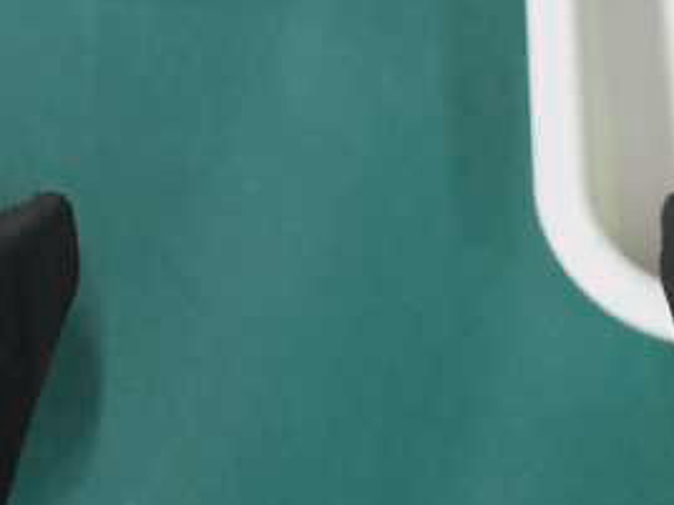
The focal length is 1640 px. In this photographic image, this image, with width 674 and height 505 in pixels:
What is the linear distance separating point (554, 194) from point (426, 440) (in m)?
0.058

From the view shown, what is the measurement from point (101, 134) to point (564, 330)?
0.354 feet

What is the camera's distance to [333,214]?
0.352 meters

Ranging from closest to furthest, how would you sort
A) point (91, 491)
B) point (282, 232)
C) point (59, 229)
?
point (59, 229)
point (91, 491)
point (282, 232)

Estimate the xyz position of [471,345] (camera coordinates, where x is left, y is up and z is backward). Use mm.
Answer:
(-28, -19, -343)

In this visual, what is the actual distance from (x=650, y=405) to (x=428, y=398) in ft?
0.153

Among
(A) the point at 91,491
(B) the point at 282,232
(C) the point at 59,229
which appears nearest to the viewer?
(C) the point at 59,229

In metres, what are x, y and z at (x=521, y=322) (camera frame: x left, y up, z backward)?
(-0.039, -0.015, -0.346)

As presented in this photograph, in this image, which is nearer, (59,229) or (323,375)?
(59,229)

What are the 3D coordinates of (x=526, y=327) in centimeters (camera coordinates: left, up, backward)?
(-4.0, -1.6, -34.5)

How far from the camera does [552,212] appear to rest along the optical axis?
1.037 ft

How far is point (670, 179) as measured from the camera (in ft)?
1.184

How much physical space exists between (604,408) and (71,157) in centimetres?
12.5

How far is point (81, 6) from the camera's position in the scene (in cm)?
36.7

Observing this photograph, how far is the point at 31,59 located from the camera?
360 millimetres

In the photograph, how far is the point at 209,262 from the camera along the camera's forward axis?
0.345 m

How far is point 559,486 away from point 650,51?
10.6 centimetres

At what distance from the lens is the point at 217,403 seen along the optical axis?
0.333 meters

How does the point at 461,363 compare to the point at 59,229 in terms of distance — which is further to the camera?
the point at 461,363

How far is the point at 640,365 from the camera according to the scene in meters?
0.344

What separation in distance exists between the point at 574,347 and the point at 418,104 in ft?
0.214

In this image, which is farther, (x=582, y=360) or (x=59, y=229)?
(x=582, y=360)

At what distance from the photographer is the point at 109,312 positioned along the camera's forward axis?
338mm
